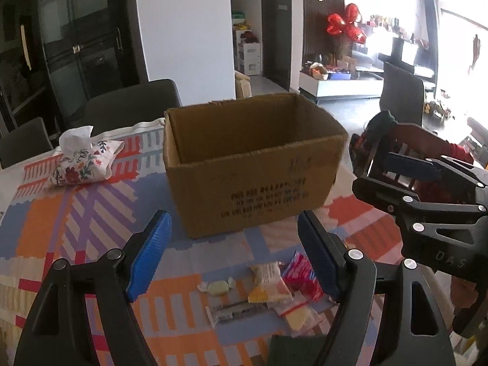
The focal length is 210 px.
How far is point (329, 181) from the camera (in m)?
0.28
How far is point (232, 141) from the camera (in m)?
0.37
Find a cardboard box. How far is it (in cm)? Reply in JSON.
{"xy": [252, 161], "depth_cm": 22.0}
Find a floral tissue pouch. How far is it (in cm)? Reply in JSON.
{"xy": [87, 166], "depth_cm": 37.2}
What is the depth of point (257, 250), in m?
0.28
